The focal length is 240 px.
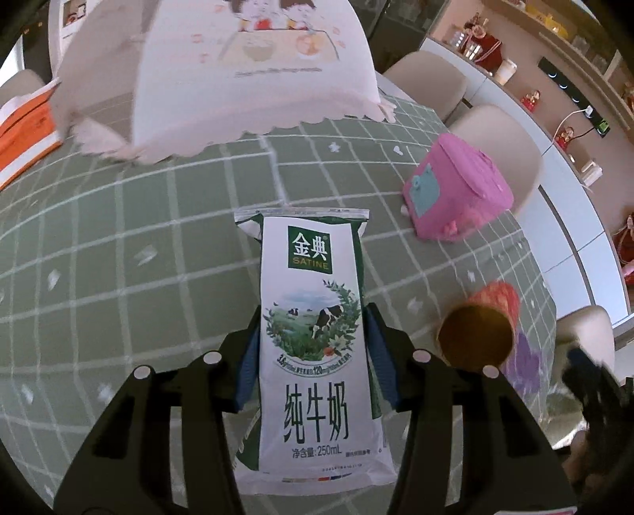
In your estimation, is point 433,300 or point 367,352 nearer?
point 367,352

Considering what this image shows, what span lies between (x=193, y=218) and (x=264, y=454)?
0.530 ft

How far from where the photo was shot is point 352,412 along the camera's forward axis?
90 mm

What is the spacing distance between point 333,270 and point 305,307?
0.024 metres

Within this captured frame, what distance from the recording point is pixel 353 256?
128 millimetres

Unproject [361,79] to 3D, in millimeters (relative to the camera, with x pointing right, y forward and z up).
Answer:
(71, 294, 261)

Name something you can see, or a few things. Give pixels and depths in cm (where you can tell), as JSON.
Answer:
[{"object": "pink box", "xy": [456, 190], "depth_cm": 16.9}, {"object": "milk carton", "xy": [317, 336], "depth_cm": 10.3}, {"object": "red cup", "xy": [480, 321]}, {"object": "large domed food cover", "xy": [222, 75], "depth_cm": 19.1}, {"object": "worktop", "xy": [99, 245]}]

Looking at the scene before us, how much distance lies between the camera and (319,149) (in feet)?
0.820

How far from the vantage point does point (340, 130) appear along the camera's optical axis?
28.2 centimetres

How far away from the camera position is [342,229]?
0.135 metres

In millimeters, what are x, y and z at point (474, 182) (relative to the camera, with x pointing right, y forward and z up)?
(126, 156, 55)

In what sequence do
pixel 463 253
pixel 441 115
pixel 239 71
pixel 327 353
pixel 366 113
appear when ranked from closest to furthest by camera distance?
1. pixel 327 353
2. pixel 239 71
3. pixel 463 253
4. pixel 366 113
5. pixel 441 115

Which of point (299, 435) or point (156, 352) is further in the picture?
point (156, 352)

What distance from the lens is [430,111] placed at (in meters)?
0.454

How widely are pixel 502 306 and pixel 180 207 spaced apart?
26.3cm

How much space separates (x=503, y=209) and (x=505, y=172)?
764 millimetres

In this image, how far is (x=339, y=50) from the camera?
0.817ft

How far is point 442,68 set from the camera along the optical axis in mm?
701
